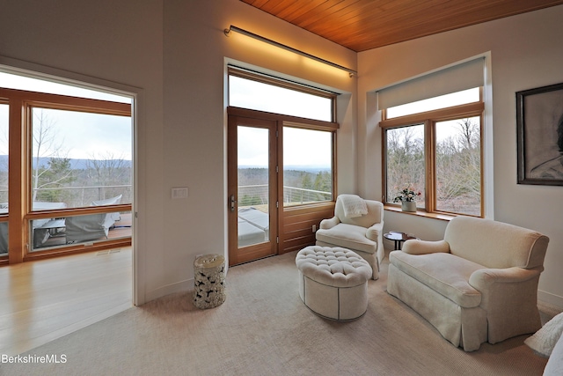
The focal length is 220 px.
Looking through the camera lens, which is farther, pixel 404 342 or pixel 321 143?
pixel 321 143

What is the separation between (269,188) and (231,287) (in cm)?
154

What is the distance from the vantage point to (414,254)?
245cm

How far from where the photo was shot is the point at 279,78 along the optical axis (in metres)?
3.59

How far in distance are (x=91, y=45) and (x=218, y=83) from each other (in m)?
1.20

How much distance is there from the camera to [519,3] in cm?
241

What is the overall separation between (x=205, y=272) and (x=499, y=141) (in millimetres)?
3704

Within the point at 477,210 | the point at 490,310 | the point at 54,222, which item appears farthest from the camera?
the point at 54,222

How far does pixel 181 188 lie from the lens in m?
2.57

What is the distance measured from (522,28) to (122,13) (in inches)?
169

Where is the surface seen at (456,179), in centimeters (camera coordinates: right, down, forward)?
(261, -13, 336)

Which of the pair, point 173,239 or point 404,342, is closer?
point 404,342

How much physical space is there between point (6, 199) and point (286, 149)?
4248 millimetres

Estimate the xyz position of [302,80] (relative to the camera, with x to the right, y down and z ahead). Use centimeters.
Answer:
(34, -175, 365)

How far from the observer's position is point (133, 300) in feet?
7.74

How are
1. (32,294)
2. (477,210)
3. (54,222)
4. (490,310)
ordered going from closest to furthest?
(490,310)
(32,294)
(477,210)
(54,222)

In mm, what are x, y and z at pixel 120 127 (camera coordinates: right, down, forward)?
(-3082, -1159, 4289)

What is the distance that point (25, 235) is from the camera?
11.2 feet

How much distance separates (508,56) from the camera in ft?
8.58

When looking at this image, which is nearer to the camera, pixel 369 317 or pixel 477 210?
pixel 369 317

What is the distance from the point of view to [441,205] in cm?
354

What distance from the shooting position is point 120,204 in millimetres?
4312

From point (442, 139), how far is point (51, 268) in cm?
606
